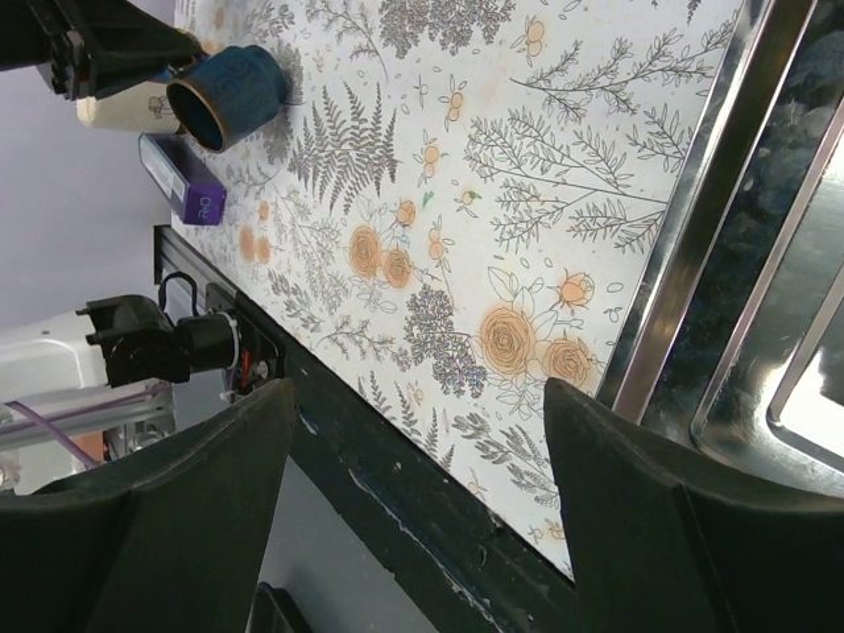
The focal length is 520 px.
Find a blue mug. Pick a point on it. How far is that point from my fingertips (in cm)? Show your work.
Where the fingertips would meet: at (417, 389), depth ≈ 14.9 cm
Blue mug: at (235, 91), depth ≈ 40.6 cm
Ahead = object depth - fingertip depth = 40.6 - 14.9 = 25.7 cm
Right of the fingertips ≈ -14.6 cm
Down from the fingertips ≈ -20.1 cm
Distance = √(ahead² + right² + down²) = √(25.7² + (-14.6)² + (-20.1)²) = 35.7 cm
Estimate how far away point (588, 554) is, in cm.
10.8
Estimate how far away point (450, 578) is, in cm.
36.2
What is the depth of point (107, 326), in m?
0.483
